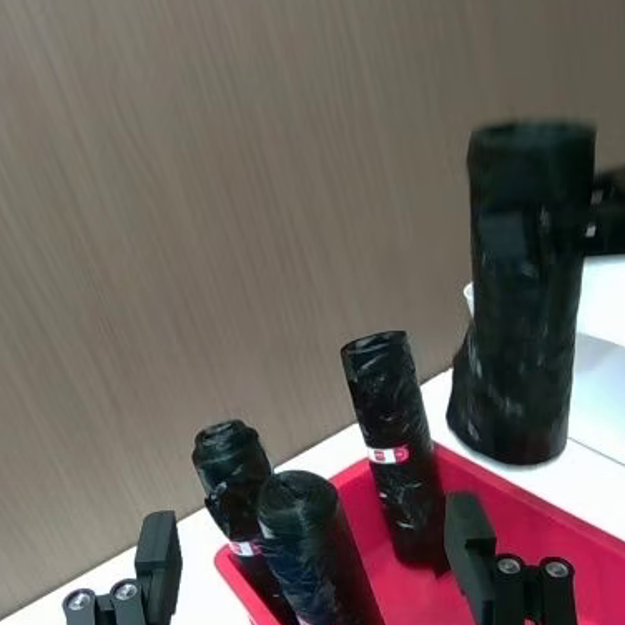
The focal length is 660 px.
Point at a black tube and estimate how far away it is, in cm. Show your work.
Position in the image: (310, 549)
Edges: (282, 583), (358, 556)
Apparent size = sqrt((358 - 282)^2 + (583 - 556)^2) = 81 px
True size: about 3.9 cm
Depth = focal length * true size / apparent size = 660 * 3.9 / 81 = 31.8 cm
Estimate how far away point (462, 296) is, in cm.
70.6
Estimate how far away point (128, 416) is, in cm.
56.0
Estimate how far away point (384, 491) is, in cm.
44.0
